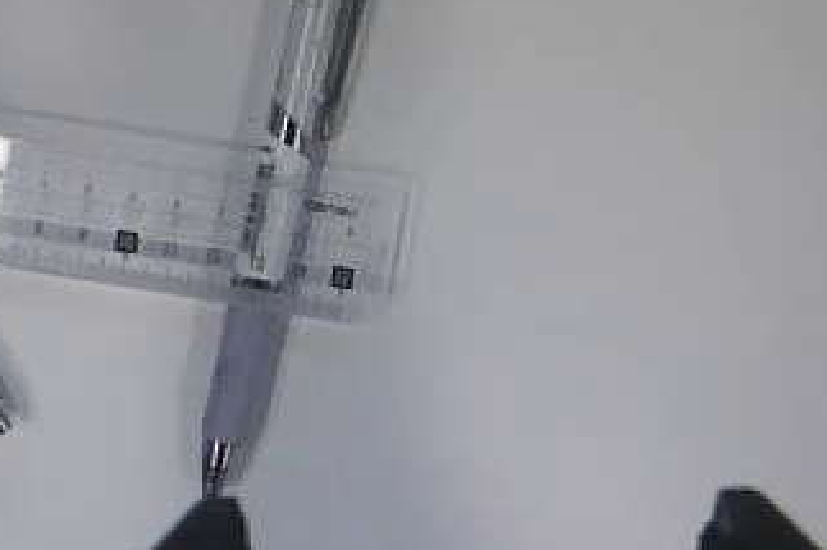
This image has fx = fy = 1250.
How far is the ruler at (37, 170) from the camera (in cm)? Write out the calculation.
Physical size ≈ 3.6 cm
Edges: (21, 270), (46, 116)
Size in pixels = √((46 - 21)² + (270 - 116)²) = 156 px
Depth = focal length × physical size / size in pixels = 1250 × 3.6 / 156 = 28.8 cm
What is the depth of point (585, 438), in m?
0.31
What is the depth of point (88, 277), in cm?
29.8
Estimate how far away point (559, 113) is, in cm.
29.8
